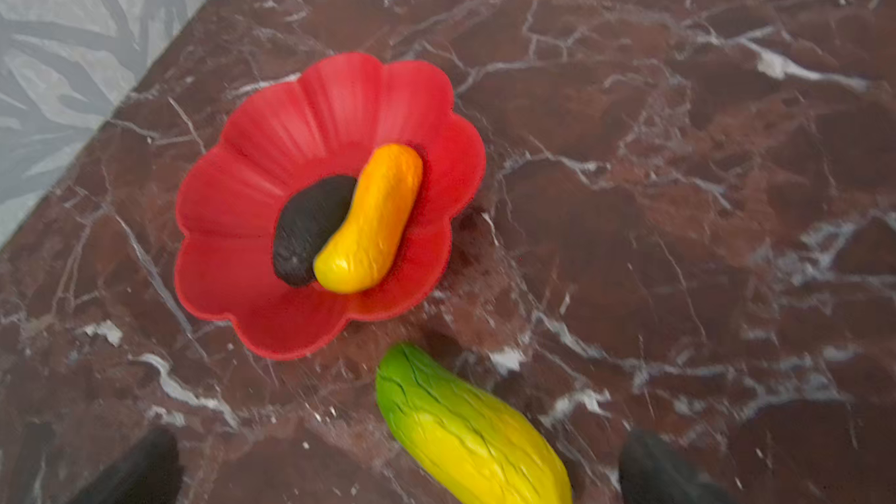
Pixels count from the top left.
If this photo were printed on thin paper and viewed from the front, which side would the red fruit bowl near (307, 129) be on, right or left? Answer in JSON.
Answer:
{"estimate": "left"}
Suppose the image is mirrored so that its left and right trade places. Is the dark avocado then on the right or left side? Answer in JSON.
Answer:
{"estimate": "right"}
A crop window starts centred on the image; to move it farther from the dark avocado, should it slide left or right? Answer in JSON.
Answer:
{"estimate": "right"}
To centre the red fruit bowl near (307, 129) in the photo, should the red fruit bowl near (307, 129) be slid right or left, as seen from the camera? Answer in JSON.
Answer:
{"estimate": "right"}
